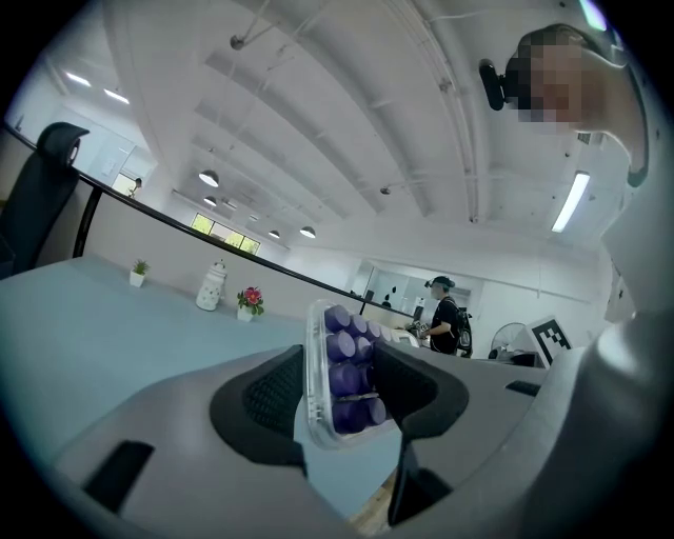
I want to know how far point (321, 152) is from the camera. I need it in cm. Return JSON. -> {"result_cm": 297.4}
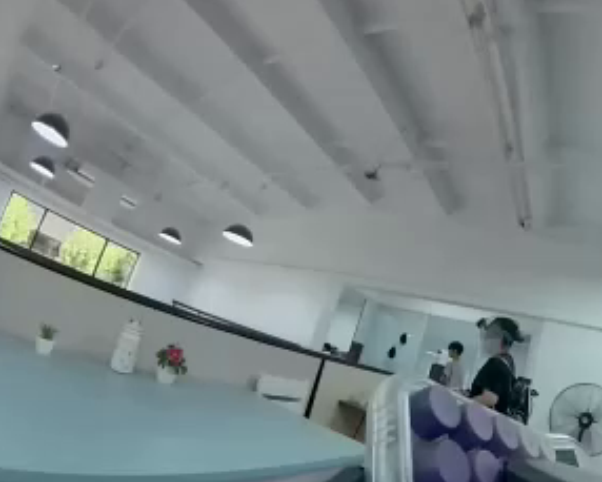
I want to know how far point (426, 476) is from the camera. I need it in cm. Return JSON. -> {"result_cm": 6.9}
